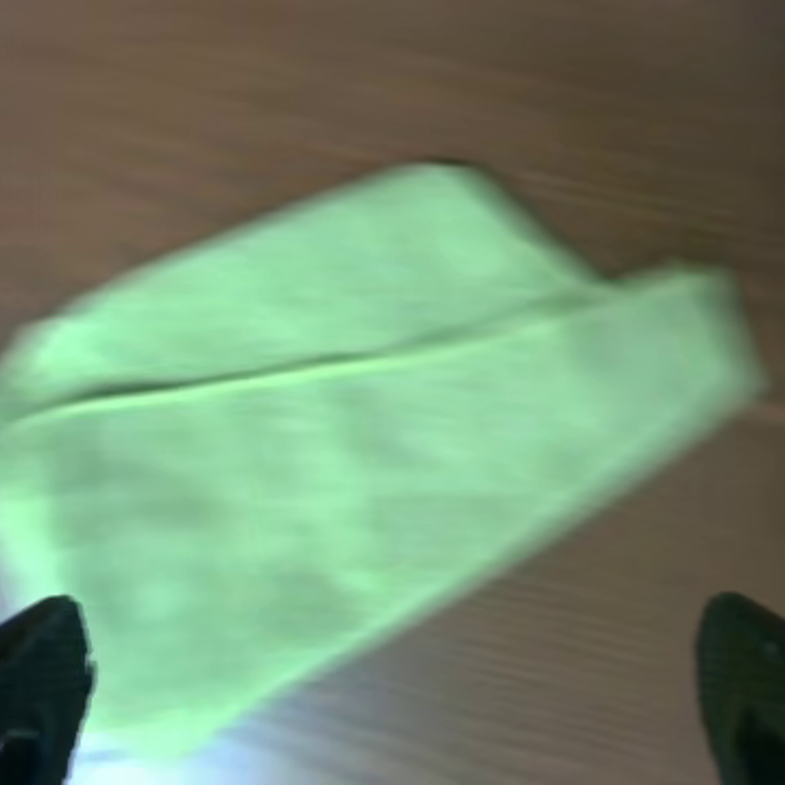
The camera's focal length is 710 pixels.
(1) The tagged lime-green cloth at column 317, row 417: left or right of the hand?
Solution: Left.
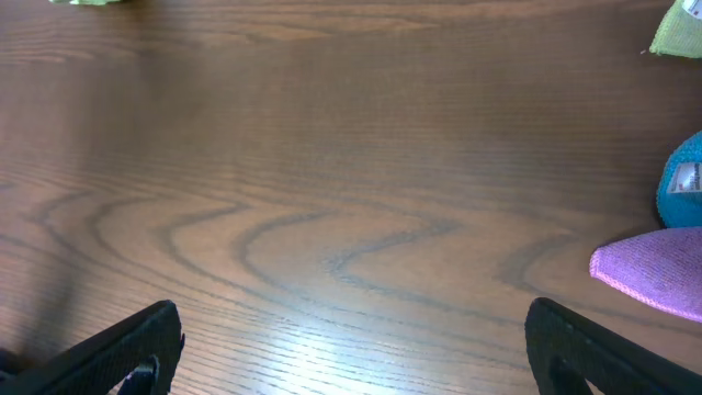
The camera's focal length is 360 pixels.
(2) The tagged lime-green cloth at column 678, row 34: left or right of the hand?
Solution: Right.
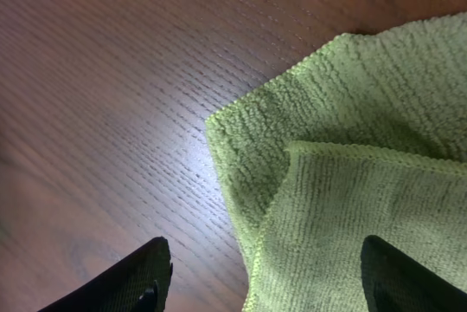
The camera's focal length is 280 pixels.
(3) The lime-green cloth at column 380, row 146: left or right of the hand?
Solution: Right.
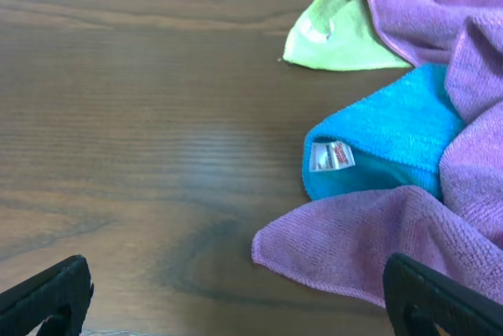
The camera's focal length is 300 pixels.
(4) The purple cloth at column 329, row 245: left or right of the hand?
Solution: Right.
